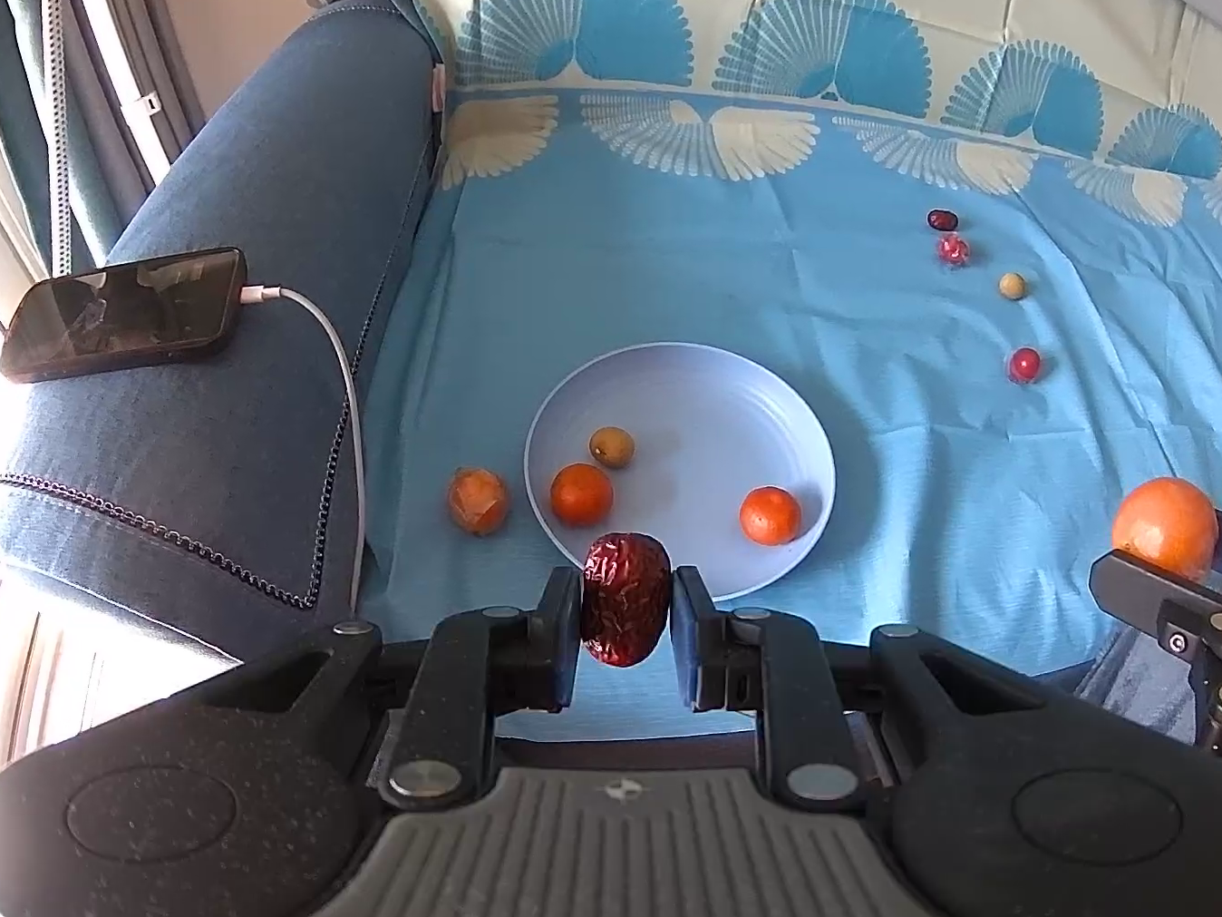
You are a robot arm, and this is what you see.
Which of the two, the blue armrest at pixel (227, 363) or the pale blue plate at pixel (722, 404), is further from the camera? the pale blue plate
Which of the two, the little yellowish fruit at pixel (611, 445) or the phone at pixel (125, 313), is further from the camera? the little yellowish fruit
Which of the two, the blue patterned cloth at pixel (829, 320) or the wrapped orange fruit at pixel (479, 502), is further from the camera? the blue patterned cloth
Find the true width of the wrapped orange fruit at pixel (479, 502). 3.7 centimeters
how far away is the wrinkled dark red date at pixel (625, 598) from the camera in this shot 13.8 centimeters
